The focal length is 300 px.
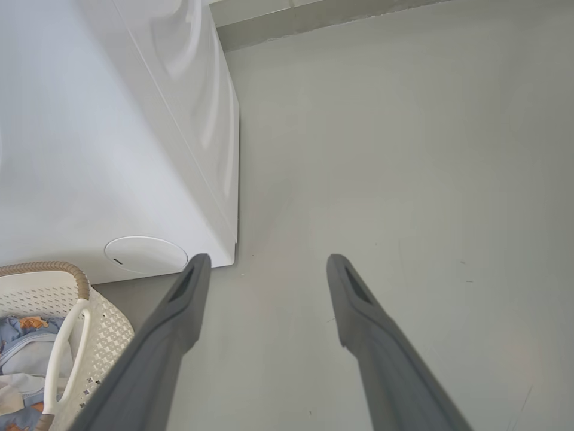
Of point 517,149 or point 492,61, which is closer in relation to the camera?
point 517,149

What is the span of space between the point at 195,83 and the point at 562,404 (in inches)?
20.35

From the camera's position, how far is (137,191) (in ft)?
0.883

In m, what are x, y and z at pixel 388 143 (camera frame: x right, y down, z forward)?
(0.177, -0.126, 0.537)

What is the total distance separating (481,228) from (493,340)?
148 mm

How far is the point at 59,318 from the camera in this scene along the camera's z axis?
40.2 cm

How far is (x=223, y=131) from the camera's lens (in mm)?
461

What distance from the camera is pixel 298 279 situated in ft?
1.338

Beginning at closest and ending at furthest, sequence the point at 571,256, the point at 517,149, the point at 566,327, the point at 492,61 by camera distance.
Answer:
the point at 566,327, the point at 571,256, the point at 517,149, the point at 492,61

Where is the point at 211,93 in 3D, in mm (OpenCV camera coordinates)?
(-110, -179, 419)

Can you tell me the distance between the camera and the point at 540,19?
70.9 cm

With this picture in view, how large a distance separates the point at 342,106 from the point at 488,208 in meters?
0.330

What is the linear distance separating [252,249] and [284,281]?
0.073 meters

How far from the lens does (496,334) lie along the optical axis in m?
0.340

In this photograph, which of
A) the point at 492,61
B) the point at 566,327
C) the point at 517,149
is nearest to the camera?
the point at 566,327

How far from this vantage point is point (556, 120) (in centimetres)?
51.1

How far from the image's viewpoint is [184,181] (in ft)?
0.885

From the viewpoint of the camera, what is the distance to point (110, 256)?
362 mm

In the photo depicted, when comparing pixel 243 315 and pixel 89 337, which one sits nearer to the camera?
pixel 89 337

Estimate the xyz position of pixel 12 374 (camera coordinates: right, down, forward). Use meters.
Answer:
(-0.336, 0.196, 0.316)

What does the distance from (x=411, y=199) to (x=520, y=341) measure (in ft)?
0.707

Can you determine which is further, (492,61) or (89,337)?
(492,61)

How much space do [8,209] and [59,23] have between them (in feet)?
0.730
